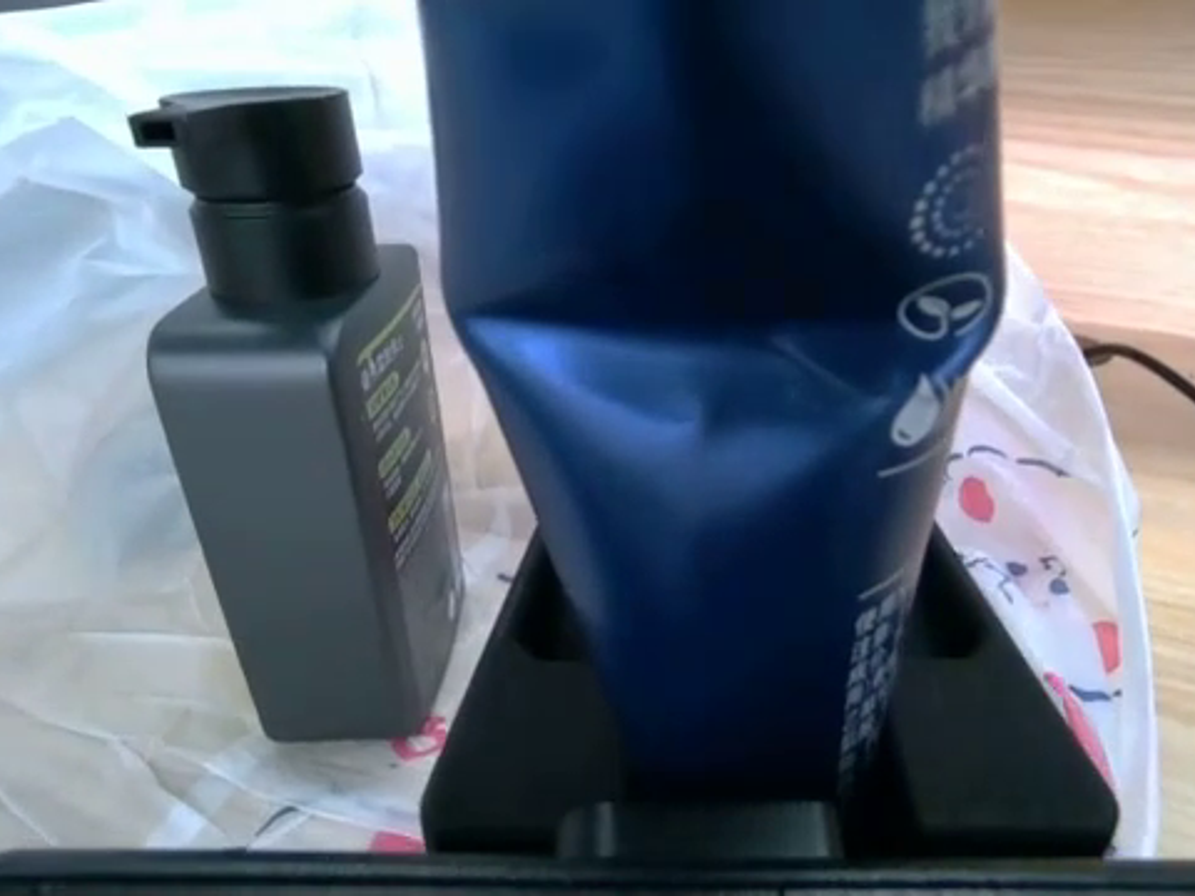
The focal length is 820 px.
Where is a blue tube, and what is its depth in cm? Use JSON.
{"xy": [715, 372], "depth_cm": 5.2}
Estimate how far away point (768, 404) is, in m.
0.05
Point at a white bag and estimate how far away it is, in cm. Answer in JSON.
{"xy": [18, 372], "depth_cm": 19.6}
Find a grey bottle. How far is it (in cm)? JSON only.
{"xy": [304, 499], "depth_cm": 14.7}
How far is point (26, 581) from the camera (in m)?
0.20
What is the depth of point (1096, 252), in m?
0.40
